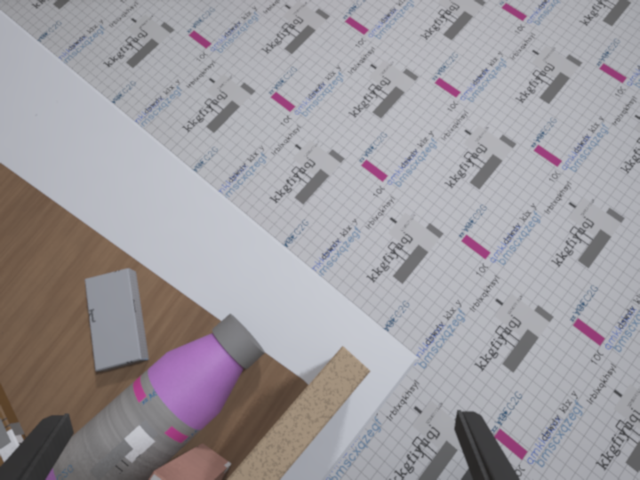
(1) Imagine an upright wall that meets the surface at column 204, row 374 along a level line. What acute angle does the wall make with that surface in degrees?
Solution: 67°
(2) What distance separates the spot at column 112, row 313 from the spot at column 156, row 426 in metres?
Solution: 0.08 meters
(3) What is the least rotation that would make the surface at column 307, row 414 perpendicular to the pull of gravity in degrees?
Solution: 0°
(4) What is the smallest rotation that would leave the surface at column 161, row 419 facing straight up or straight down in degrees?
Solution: 17°
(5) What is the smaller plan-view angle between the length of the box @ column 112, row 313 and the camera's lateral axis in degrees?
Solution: 76°
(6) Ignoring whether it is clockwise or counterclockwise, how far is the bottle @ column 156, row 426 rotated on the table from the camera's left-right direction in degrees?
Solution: 43°
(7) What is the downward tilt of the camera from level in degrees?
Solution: 74°
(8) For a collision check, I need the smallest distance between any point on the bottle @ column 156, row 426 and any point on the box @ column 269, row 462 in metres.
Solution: 0.03 meters
